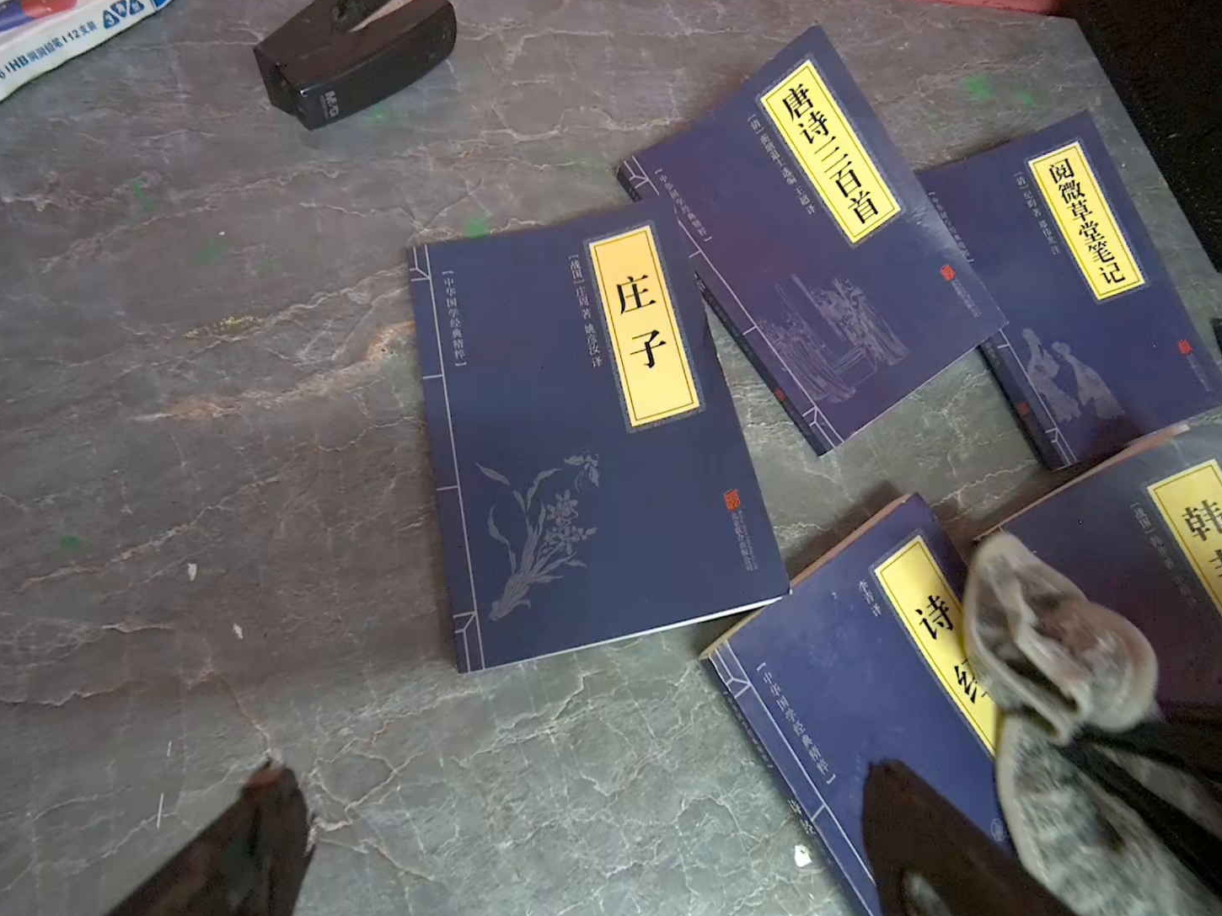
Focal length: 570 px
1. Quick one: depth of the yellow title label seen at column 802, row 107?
The depth is 31.3cm.
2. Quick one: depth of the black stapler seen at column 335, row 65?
The depth is 28.1cm.
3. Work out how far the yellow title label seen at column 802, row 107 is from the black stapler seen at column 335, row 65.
Close to 24.6cm.
